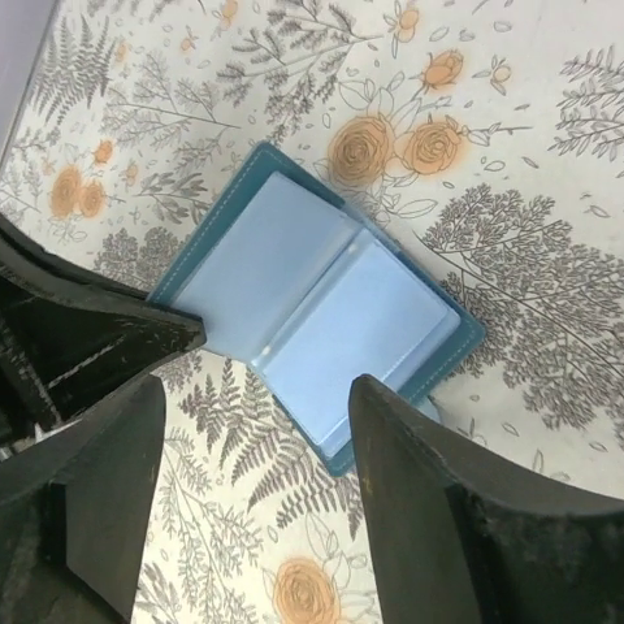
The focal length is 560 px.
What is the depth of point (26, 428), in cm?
23.9
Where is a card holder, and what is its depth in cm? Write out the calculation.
Pixel: (316, 304)
Opposite edges: (256, 372), (385, 236)
Apparent span = √((385 − 256)² + (372 − 236)²) = 187 px
Real span ≈ 10.3 cm
Distance = focal length × real span / apparent span = 560 × 10.3 / 187 = 30.8 cm
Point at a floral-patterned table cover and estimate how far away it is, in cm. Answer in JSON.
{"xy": [562, 139], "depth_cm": 23.9}
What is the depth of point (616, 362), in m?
0.218
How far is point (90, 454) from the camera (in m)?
0.091
